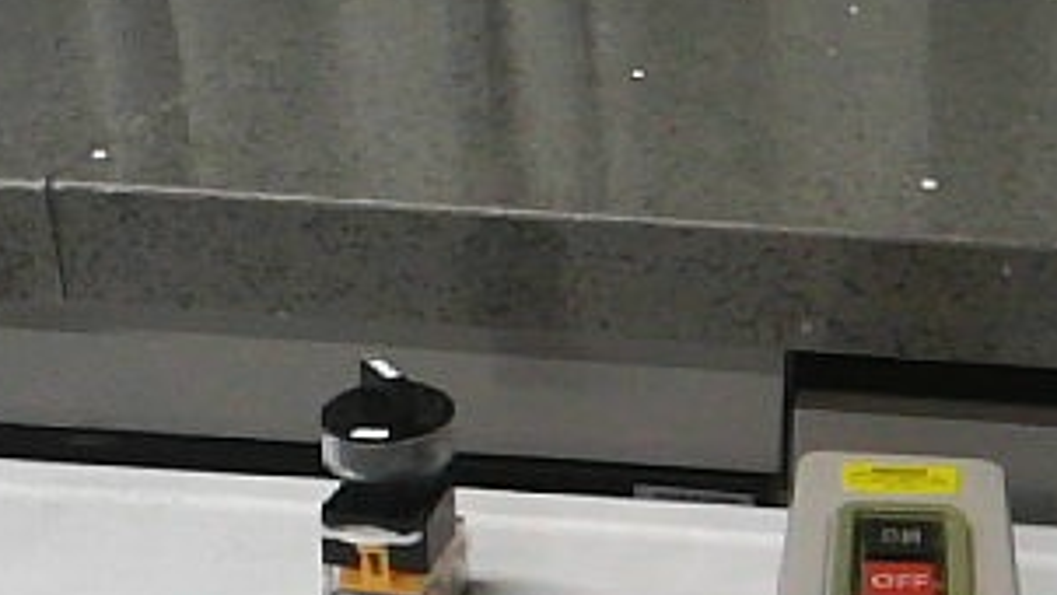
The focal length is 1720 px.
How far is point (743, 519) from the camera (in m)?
0.53
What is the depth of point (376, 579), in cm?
45.3
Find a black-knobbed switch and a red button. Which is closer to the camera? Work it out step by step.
Black-knobbed switch: at (390, 509), depth: about 44.5 cm
Red button: at (904, 586), depth: about 40.2 cm
Compare the depths: 40.2 < 44.5
Closer: red button
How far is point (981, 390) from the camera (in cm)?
52.7
